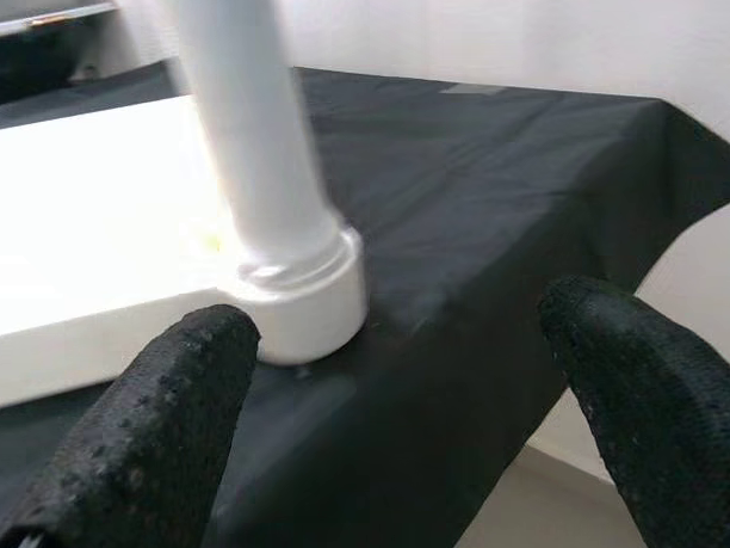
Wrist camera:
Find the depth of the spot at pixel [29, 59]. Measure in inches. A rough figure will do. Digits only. 35
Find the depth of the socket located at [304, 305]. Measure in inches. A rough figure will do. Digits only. 8
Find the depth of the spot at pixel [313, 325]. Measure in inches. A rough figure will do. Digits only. 8
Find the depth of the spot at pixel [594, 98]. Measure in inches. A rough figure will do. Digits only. 17
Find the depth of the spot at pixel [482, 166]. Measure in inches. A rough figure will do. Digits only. 14
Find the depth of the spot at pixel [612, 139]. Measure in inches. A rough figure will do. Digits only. 15
